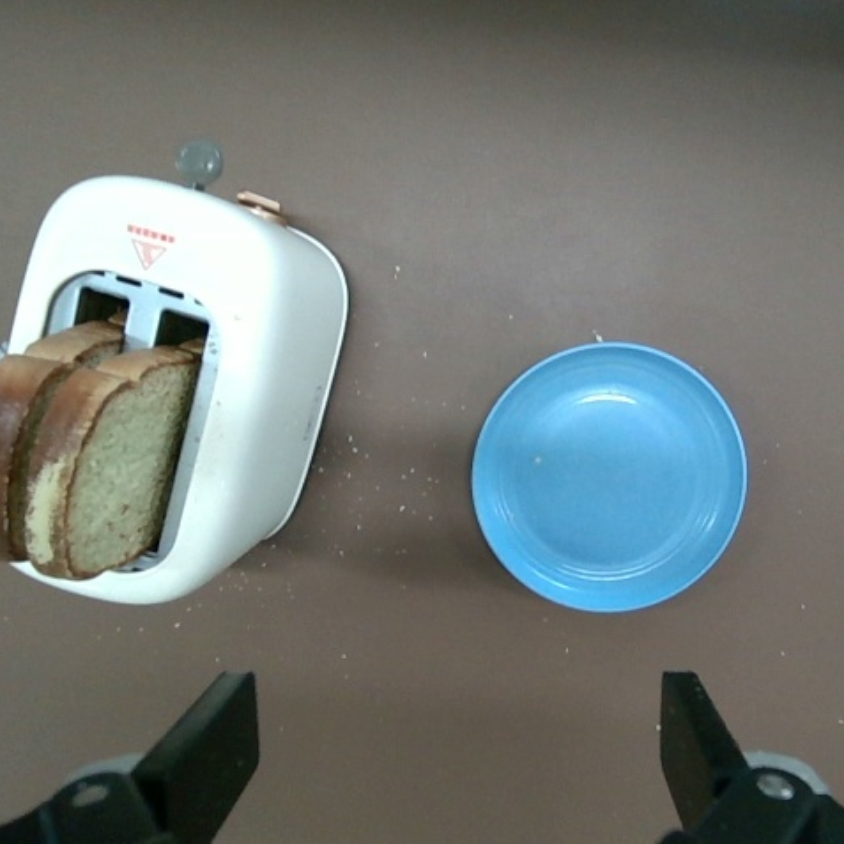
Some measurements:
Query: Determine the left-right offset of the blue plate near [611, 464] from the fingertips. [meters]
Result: Right: 0.089m
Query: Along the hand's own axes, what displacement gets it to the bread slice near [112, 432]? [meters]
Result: Left: 0.162m, up: 0.048m and forward: 0.139m
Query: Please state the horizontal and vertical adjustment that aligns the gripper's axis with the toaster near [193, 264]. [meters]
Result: Left: 0.144m and up: 0.127m
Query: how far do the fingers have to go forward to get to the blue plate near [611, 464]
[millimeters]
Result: Roughly 348mm
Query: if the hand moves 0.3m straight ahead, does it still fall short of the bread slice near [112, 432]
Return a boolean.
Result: False
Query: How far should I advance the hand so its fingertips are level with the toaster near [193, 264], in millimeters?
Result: Roughly 184mm
